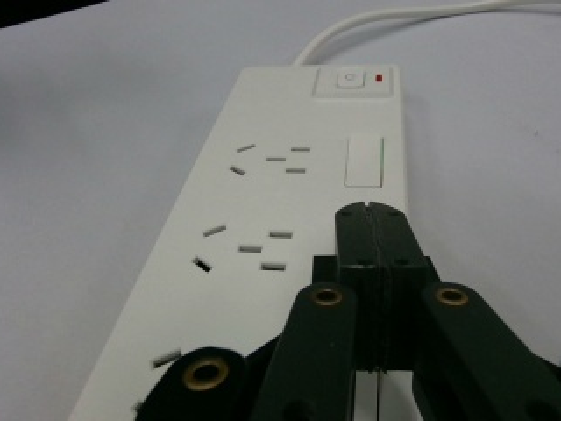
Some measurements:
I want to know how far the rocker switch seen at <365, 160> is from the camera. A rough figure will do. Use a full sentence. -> The distance between the lens and the rocker switch seen at <365, 160> is 6 inches.
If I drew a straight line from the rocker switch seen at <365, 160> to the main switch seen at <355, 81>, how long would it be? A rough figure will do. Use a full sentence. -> The Euclidean distance from the rocker switch seen at <365, 160> to the main switch seen at <355, 81> measures 2 inches.
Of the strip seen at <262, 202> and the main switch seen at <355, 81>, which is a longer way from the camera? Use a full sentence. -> Comparing the main switch seen at <355, 81> and the strip seen at <262, 202>, the more distant object is the main switch.
